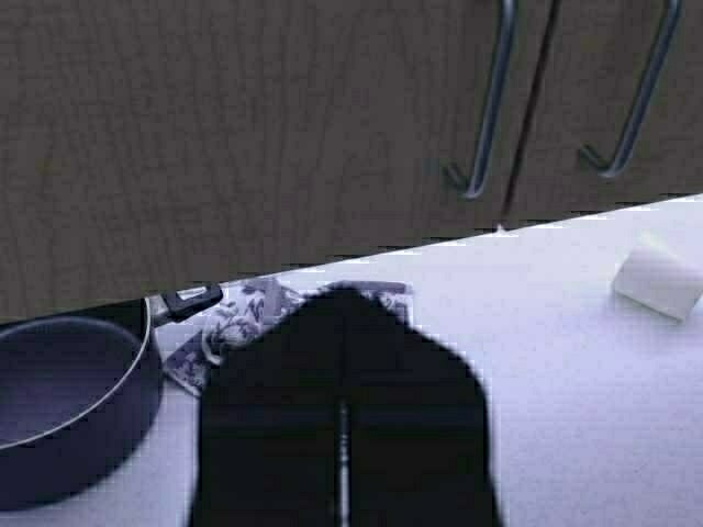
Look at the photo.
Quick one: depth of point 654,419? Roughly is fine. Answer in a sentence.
From the lens, point 654,419 is about 68 cm away.
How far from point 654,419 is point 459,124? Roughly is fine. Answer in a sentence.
The straight-line distance between point 459,124 and point 654,419 is 47 cm.
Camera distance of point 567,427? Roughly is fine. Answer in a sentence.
The distance from the camera to point 567,427 is 67 cm.
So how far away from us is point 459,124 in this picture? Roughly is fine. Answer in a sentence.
Along the camera's viewing axis, point 459,124 is 33 cm out.
